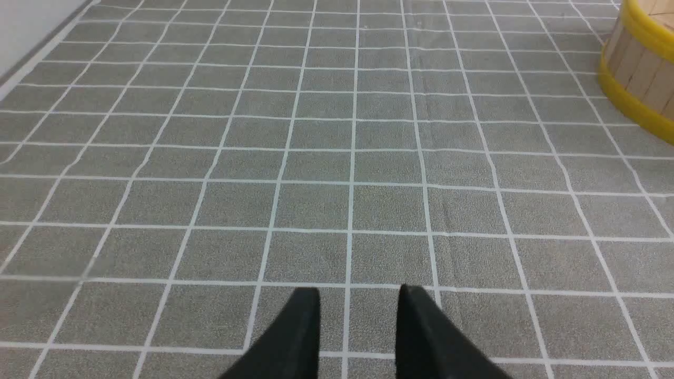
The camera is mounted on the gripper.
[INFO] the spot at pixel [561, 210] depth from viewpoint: 31 cm
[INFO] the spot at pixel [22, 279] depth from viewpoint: 26 cm
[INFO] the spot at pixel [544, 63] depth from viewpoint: 45 cm
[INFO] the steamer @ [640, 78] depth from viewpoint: 37 cm
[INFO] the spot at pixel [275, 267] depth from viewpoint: 27 cm
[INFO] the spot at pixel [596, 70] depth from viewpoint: 44 cm
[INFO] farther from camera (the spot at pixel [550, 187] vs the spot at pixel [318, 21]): The spot at pixel [318, 21]
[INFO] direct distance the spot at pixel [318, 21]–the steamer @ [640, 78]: 31 cm
